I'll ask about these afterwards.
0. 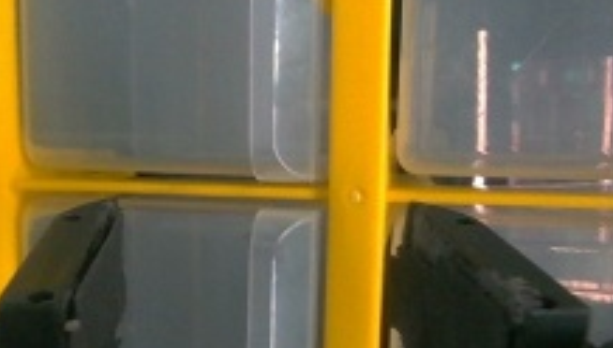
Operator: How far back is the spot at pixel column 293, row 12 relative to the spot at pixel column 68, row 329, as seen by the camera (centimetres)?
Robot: Depth difference is 6.3cm.
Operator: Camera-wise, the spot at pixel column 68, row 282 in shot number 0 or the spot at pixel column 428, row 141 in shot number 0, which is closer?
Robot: It looks like the spot at pixel column 68, row 282 in shot number 0 is nearer.
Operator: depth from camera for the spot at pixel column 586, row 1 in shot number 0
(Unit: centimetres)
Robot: Roughly 13.1cm from the viewpoint.
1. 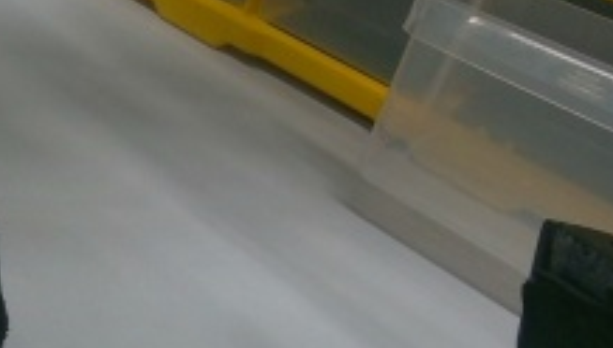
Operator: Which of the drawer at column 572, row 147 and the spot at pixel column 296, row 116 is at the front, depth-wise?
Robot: Should be the drawer at column 572, row 147.
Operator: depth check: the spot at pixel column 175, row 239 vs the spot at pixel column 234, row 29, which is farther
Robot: The spot at pixel column 234, row 29 is the more distant one.
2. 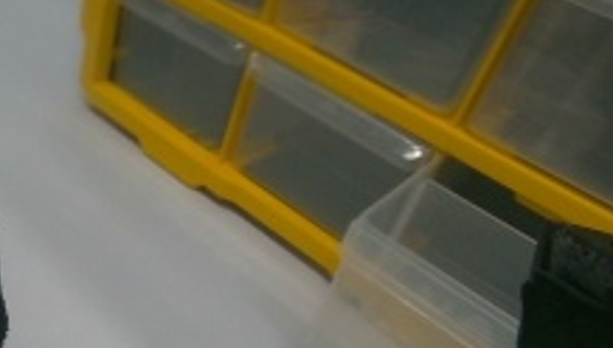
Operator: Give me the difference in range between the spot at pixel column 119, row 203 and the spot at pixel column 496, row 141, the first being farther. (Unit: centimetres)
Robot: Around 6.2cm deeper.
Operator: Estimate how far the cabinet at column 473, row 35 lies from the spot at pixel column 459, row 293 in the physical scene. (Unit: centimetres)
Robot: Roughly 12.9cm.
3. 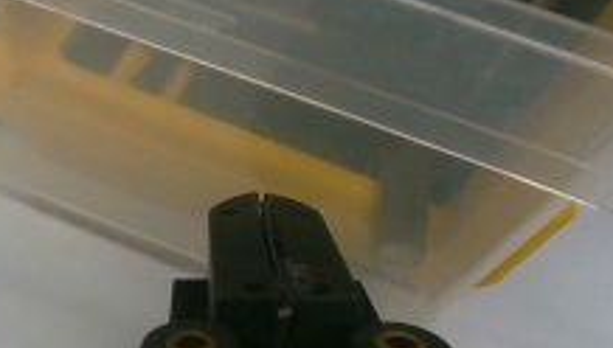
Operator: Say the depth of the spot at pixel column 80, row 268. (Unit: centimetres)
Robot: The spot at pixel column 80, row 268 sits about 14.8cm away.
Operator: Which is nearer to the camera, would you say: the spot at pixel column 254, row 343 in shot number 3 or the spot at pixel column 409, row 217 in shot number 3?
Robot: The spot at pixel column 254, row 343 in shot number 3 is nearer the lens.
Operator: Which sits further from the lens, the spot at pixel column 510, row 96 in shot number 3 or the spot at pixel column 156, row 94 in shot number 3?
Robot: Farther: the spot at pixel column 156, row 94 in shot number 3
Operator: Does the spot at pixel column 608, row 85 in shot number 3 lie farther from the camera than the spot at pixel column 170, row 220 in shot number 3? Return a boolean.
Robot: False
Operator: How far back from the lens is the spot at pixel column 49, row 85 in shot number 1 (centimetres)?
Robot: About 29.5cm.
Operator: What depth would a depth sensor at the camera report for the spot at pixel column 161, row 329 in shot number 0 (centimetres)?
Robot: Looks like 14.1cm.
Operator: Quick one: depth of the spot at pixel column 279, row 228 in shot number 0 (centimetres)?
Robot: Roughly 13.3cm.
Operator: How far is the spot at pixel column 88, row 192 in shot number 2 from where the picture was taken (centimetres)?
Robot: It's 36.8cm away.
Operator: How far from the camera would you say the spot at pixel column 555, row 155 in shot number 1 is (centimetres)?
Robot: I'd say 22.2cm.
